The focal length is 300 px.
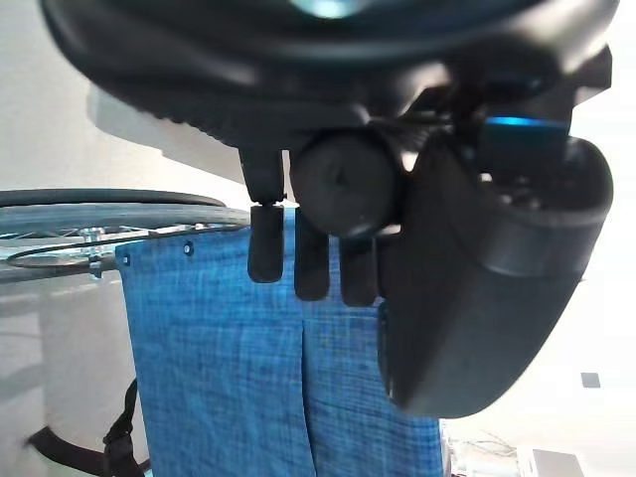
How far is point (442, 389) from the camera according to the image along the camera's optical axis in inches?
2.69

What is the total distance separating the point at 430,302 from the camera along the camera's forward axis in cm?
6.1

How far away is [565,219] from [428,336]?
0.03 meters

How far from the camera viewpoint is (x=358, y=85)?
0.163ft

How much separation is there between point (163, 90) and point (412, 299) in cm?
6.3

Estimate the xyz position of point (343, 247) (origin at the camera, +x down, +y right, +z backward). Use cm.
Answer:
(-0.1, 0.4, -12.0)

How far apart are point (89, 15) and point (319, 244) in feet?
0.32

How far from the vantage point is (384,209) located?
0.221ft

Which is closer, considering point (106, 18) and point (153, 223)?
point (106, 18)

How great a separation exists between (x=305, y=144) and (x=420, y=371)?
55mm

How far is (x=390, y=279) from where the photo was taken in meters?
0.08

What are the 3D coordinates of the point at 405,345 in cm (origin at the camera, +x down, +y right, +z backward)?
(2.2, 1.7, -6.9)

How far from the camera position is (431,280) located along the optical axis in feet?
0.20

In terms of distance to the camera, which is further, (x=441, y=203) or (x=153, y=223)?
(x=153, y=223)

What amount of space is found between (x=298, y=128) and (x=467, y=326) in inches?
1.99

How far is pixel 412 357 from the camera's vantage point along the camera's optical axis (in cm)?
6.7

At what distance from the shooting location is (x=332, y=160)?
0.205ft

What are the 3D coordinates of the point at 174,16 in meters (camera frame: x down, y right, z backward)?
(-0.031, -0.021, -0.040)

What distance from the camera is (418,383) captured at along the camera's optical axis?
0.07 m

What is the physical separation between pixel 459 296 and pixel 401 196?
1.00 inches

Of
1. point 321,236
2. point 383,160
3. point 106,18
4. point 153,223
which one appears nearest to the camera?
point 106,18

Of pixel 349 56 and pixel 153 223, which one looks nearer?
pixel 349 56

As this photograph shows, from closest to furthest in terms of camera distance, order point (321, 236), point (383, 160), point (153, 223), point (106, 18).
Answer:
point (106, 18)
point (383, 160)
point (321, 236)
point (153, 223)
